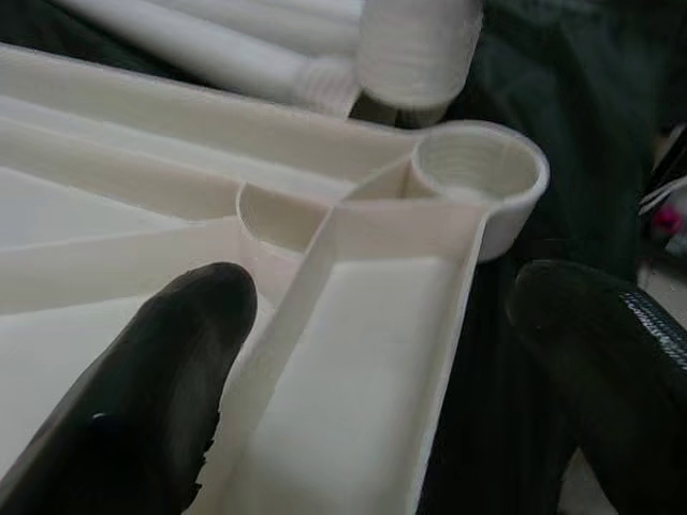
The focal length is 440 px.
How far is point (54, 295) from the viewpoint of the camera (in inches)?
6.91

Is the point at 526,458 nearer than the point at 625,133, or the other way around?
the point at 526,458

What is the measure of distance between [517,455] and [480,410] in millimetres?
19

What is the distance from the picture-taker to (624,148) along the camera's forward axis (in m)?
0.30

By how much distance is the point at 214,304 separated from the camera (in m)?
0.08

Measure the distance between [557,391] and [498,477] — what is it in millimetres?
74

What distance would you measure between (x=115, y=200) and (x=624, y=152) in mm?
316

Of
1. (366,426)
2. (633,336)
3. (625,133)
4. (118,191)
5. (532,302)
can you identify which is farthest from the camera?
(625,133)

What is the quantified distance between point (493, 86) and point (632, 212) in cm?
15.8

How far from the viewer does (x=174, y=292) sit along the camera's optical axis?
0.260 ft

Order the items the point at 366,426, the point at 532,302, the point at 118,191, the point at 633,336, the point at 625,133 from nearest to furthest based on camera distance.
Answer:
the point at 633,336 → the point at 532,302 → the point at 366,426 → the point at 118,191 → the point at 625,133

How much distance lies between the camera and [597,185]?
262mm

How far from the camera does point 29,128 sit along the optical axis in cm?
22.5

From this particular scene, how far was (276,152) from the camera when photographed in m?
0.23

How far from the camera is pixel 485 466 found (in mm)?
145

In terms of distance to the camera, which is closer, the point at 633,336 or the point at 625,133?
the point at 633,336

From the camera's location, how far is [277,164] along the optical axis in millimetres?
235

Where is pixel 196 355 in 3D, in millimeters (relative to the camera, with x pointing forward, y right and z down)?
(72, -25, 17)

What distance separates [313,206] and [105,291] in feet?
0.31

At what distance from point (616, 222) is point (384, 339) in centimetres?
16.5

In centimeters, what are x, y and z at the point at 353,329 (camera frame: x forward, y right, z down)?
(16.2, 0.2, 2.8)

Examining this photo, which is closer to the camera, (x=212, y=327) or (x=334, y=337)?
(x=212, y=327)

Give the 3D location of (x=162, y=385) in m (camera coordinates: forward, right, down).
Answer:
(0.062, -0.027, 0.019)
